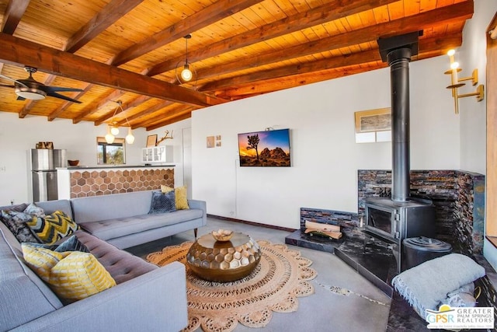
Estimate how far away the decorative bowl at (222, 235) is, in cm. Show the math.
Opposite edges: (211, 234), (233, 234)
Real span ≈ 24.1 cm
Apparent span = 233 - 211 = 22 px
Focal length ≈ 240 px
Depth = focal length * real span / apparent span = 240 * 24.1 / 22 = 262.9 cm
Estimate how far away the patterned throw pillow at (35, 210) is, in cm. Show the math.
Opposite edges: (25, 207), (45, 214)
Real span ≈ 24.0 cm
Apparent span = sqrt((45 - 25)^2 + (214 - 207)^2) = 21 px
Depth = focal length * real span / apparent span = 240 * 24.0 / 21 = 274.3 cm
